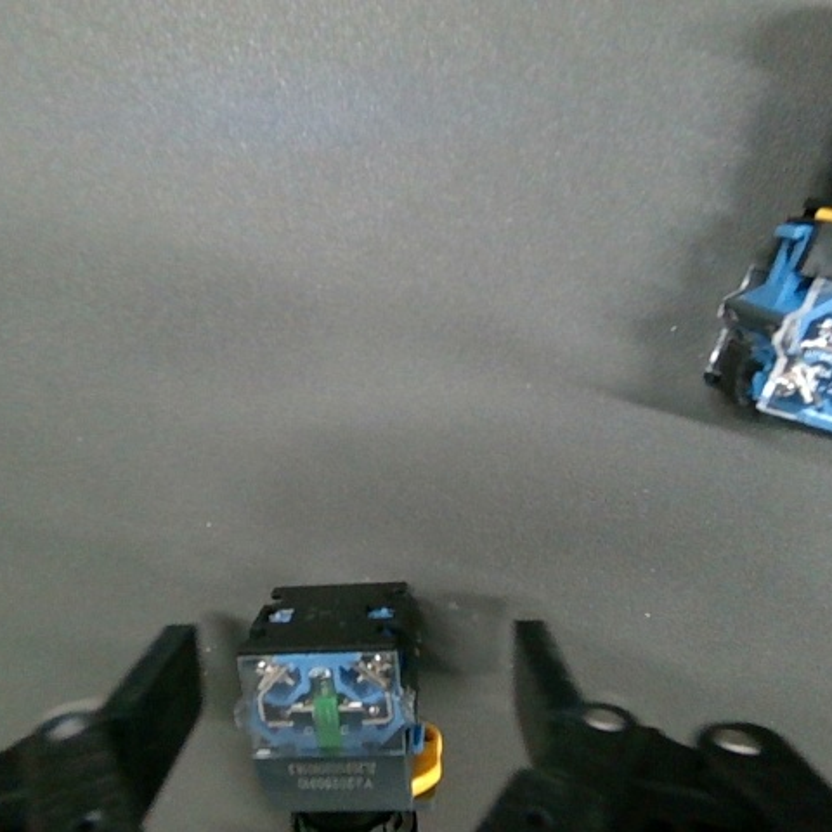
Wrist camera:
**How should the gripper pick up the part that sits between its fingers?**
Gently, by its sides, avoiding the yellow tab.

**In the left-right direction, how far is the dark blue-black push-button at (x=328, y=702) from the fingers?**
left: 4 millimeters

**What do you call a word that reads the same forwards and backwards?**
A word that reads the same in both directions is called a palindrome.

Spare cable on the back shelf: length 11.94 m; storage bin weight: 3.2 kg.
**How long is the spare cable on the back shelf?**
11.94 m

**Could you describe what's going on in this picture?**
Two black gripper fingers reach in from the bottom of the view, on either side of a small black and blue component with a clear cover and a yellow tab. A similar blue and black part is partly cut off at the right edge. Both rest on a plain grey surface.

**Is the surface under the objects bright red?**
No, it's grey.

